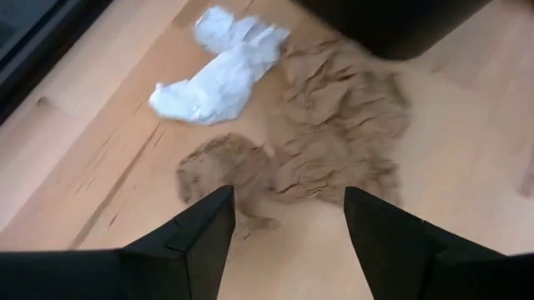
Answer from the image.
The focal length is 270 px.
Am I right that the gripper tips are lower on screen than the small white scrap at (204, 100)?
yes
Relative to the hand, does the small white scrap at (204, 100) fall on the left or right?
left
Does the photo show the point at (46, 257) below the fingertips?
yes
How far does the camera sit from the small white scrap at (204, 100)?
7.8 in
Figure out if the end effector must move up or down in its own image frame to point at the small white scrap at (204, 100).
up
